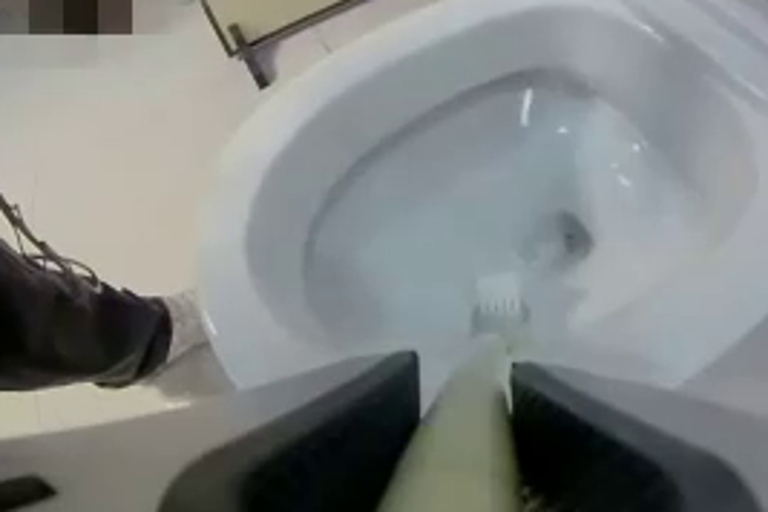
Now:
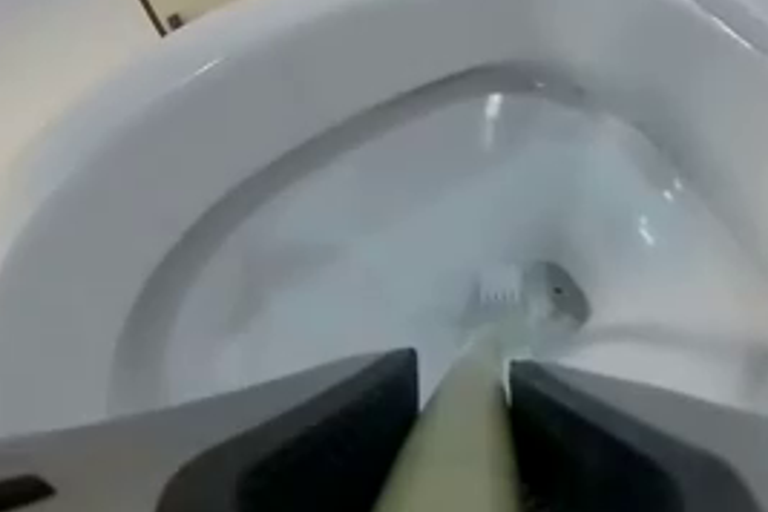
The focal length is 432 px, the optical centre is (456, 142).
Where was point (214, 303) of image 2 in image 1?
[341, 237]
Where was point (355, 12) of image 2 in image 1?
[448, 43]
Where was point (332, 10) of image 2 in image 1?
[435, 42]
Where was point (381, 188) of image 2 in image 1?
[449, 158]
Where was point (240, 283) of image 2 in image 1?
[356, 223]
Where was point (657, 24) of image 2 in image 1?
[633, 47]
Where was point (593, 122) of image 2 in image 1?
[594, 111]
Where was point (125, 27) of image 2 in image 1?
[178, 35]
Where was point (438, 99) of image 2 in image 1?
[489, 96]
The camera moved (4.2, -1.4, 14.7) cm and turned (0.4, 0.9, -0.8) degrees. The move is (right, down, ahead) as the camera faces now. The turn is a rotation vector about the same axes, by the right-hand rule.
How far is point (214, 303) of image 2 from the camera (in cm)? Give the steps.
Same point in image 1: (341, 237)
Lens distortion: too large to triangulate
Estimated depth: about 25.6 cm
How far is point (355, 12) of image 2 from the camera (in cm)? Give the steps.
Same point in image 1: (448, 43)
Lens distortion: small
Without the rotation = (448, 43) rotated by (-0.4, -0.9, 0.8) degrees = (443, 46)
Parallax in x = 443 - 355 = 88 px
Pixels from centre = 443 - 456 = -13 px
Depth = (focal length * move right - pixels from centre * move ahead) / parallax = (432 * 4.2 - (-13) * 14.7) / 88 = (1814.4 - (-191.1)) / 88 = 2005.5 / 88 = 22.8 cm
